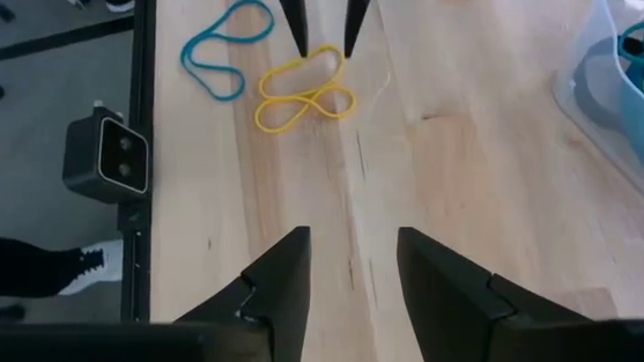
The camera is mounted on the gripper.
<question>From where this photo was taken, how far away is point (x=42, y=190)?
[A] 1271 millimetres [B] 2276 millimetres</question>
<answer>[A]</answer>
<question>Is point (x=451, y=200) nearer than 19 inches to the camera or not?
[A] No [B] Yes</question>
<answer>[B]</answer>
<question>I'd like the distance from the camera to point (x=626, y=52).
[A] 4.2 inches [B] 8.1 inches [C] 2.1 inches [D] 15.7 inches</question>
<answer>[B]</answer>
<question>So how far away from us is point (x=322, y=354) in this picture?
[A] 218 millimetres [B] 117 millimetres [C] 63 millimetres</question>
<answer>[A]</answer>
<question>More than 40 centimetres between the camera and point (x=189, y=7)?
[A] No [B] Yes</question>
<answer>[A]</answer>
